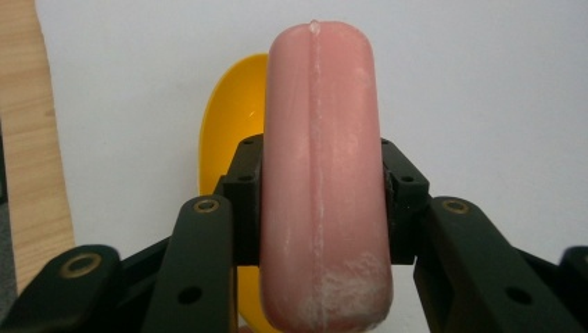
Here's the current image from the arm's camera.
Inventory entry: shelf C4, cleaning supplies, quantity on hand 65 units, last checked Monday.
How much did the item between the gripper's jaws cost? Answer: Can't tell from the photo.
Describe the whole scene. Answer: A black gripper holds a pink, soap-like bar with a seam down its middle and whitish marks near one end. Behind it is a yellow dish on a white sheet. A strip of light wooden surface shows at the left edge.
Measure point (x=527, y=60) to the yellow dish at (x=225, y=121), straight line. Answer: 235 millimeters
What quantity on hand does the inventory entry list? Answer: 65 units
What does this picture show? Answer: A black gripper holding a rounded pink bar in front of a yellow dish on a white surface.
